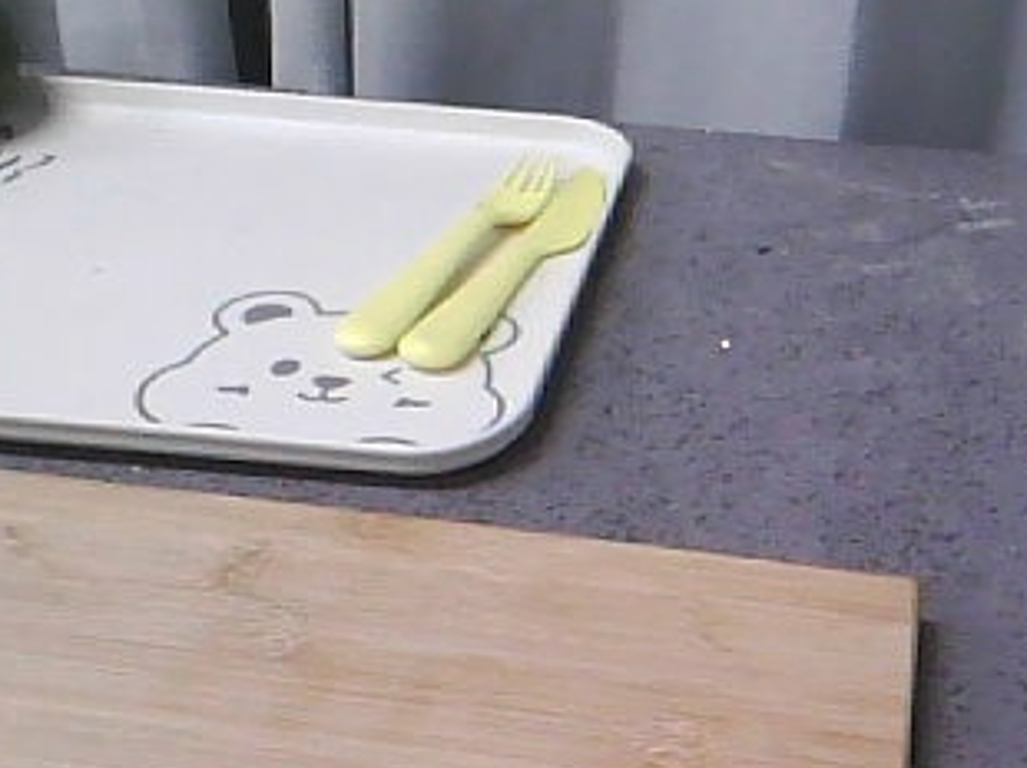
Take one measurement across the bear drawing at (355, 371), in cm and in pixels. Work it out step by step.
True size: about 10.0 cm
Endpoints: (187, 354), (491, 385)
Apparent size = sqrt((491 - 187)^2 + (385 - 354)^2) = 306 px
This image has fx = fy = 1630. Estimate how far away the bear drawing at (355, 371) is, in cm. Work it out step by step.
Distance = focal length * true size / apparent size = 1630 * 10.0 / 306 = 53.3 cm
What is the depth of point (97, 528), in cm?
43.0
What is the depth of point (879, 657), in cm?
39.4
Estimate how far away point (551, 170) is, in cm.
65.2
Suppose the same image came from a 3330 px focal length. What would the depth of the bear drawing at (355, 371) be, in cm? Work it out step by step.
Distance = focal length * true size / apparent size = 3330 * 10.0 / 306 = 108.8 cm
